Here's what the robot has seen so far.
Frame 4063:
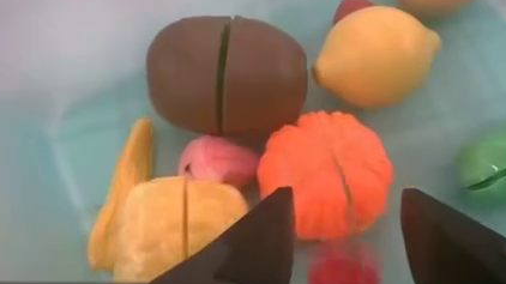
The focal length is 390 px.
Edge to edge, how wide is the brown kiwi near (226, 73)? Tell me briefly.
Maybe 6.4 centimetres.

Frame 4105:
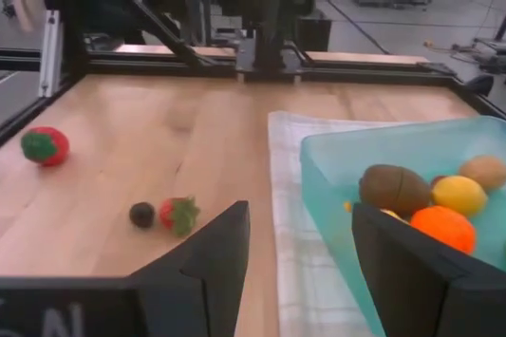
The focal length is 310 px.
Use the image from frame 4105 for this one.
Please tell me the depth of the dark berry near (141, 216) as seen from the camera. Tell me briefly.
Roughly 28.6 centimetres from the viewpoint.

